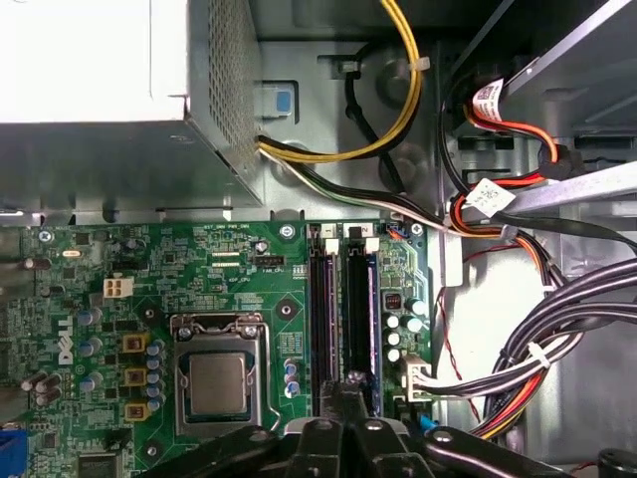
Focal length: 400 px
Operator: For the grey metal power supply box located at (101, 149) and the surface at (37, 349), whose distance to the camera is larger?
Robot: The surface at (37, 349).
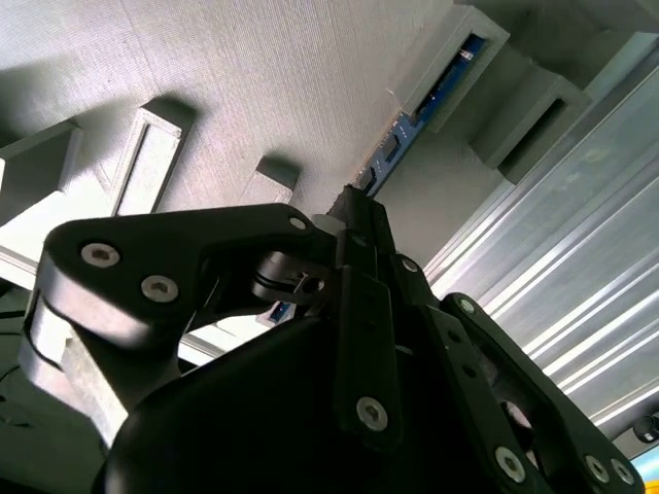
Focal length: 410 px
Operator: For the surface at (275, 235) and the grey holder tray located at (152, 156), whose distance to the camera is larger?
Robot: The grey holder tray located at (152, 156).
